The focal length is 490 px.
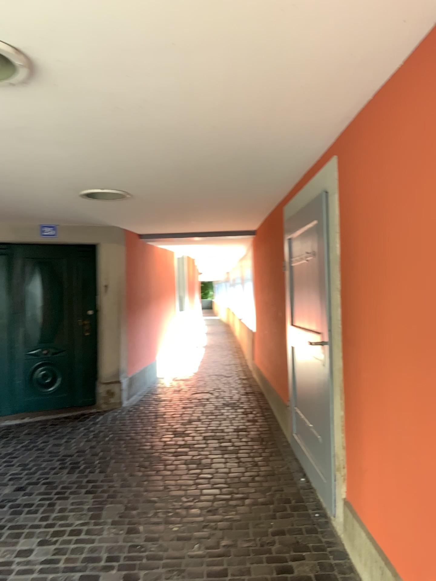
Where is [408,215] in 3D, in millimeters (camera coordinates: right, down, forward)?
(664, -256, 1700)

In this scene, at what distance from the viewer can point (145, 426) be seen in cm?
459

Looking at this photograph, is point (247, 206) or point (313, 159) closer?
point (313, 159)

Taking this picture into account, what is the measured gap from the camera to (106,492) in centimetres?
324

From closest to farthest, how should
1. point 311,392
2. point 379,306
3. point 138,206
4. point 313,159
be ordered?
point 379,306
point 313,159
point 311,392
point 138,206

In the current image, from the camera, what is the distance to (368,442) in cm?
215

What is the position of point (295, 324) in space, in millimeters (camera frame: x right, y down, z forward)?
(581, 272, 3701)

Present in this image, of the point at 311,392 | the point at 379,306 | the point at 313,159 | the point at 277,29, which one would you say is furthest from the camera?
the point at 311,392

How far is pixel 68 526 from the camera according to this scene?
9.22ft

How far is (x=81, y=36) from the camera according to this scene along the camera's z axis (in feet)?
4.82

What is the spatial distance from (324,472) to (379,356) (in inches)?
44.6

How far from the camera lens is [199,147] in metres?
2.65

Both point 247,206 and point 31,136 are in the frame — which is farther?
point 247,206

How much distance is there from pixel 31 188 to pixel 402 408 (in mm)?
2892

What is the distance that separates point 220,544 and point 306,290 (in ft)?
5.40

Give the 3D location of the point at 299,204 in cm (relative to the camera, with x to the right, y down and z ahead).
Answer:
(56, -59, 339)

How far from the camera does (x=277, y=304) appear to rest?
4949 mm

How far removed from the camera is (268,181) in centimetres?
354

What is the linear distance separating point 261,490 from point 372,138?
2315 millimetres

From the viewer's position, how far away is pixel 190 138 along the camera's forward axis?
2488mm

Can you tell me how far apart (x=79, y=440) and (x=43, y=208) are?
207 centimetres

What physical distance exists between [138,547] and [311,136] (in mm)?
2337

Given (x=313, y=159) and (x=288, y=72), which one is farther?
(x=313, y=159)
